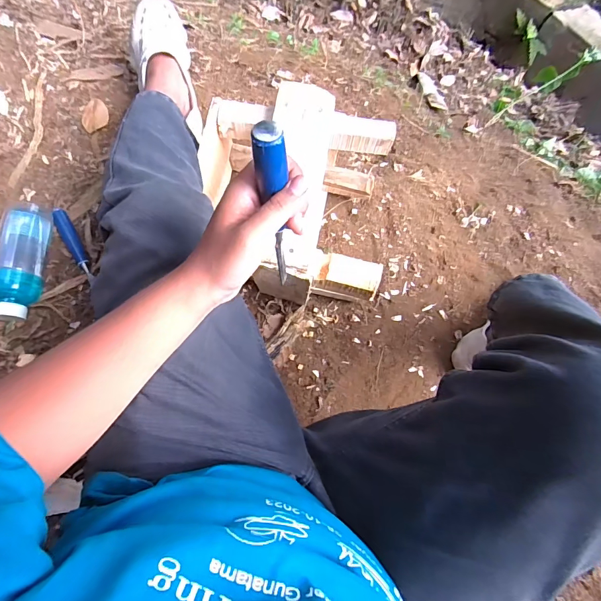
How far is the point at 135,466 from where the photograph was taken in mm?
381

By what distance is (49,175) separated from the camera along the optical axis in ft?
2.357

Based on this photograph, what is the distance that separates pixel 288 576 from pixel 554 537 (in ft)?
0.590

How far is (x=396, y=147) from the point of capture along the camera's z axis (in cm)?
94.7

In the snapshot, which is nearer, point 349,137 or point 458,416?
point 458,416

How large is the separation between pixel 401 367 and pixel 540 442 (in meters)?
0.443

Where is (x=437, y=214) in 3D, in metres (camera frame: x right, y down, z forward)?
(0.306, -0.193, 0.828)

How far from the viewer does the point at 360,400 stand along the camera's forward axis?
65.5 cm

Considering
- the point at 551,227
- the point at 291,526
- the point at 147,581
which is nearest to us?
the point at 147,581

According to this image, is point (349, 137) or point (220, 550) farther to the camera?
point (349, 137)

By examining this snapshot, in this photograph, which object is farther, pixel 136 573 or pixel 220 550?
pixel 220 550

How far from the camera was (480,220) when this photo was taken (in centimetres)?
84.4

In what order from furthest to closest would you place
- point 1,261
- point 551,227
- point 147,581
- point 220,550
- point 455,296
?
point 551,227, point 455,296, point 1,261, point 220,550, point 147,581

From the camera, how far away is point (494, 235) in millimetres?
850

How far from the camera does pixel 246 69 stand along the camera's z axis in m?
1.001

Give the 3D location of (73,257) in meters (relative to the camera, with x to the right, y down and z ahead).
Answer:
(-0.409, -0.077, 0.667)

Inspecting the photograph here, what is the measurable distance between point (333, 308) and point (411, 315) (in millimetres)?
150

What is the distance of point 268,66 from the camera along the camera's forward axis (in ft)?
3.422

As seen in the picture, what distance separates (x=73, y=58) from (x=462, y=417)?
1064mm

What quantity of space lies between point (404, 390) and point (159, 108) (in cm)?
62.9

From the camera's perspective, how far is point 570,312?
0.356 meters

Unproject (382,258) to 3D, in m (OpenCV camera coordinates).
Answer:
(0.164, -0.084, 0.740)

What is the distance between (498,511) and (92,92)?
3.243 ft
